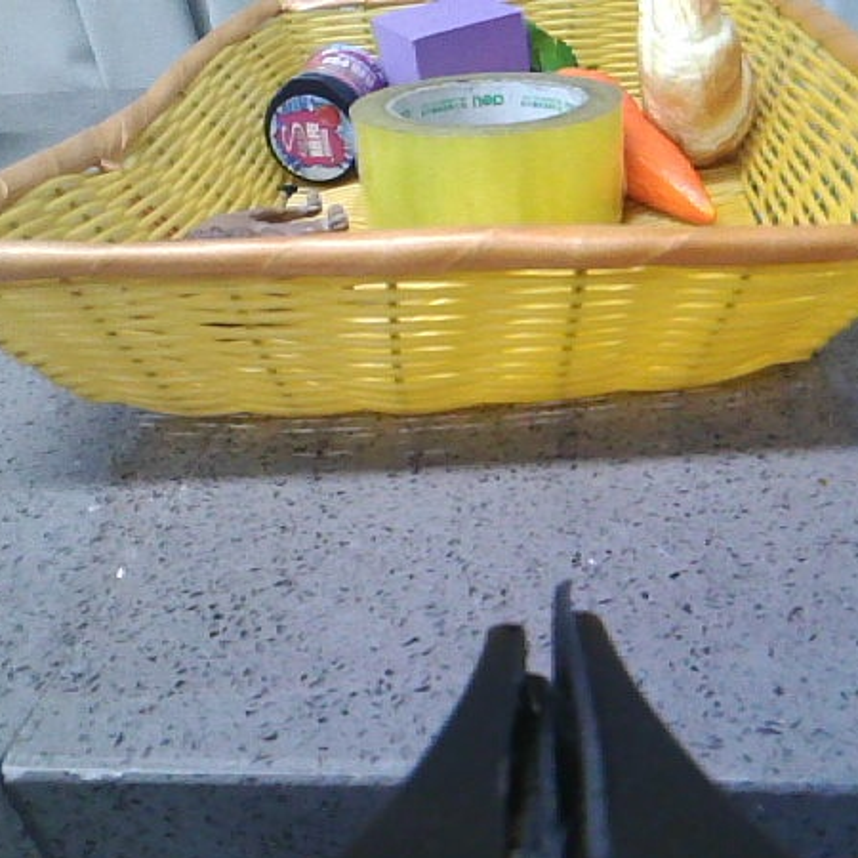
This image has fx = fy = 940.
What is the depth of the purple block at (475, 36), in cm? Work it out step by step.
Actual size ≈ 7.6 cm
Edge pixels: (378, 46), (528, 31)
Size in pixels = sqrt((528 - 378)^2 + (46 - 31)^2) = 151 px
Depth = focal length * actual size / size in pixels = 940 * 7.6 / 151 = 47.3 cm
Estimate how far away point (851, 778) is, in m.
0.173
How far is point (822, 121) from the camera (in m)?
0.351
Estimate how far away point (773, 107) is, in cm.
41.3
